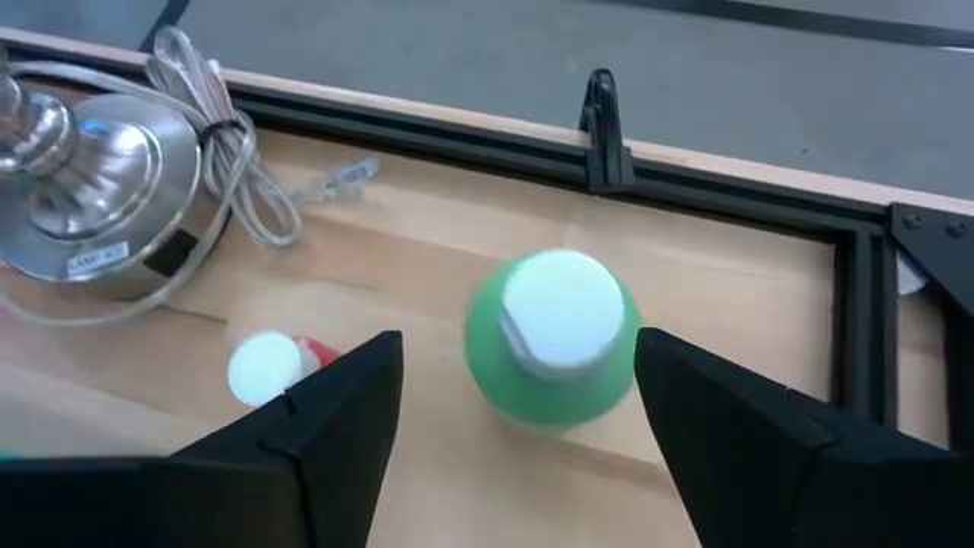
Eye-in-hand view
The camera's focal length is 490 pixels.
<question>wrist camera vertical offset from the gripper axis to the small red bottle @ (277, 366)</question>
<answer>Down: 3.7 cm.</answer>
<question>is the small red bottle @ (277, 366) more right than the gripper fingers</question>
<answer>No.</answer>
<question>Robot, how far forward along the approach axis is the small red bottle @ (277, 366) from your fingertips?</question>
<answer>5.5 cm.</answer>
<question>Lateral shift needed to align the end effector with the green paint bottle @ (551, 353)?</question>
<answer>Right: 0.4 cm.</answer>
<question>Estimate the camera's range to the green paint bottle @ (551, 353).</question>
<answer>10.8 cm.</answer>
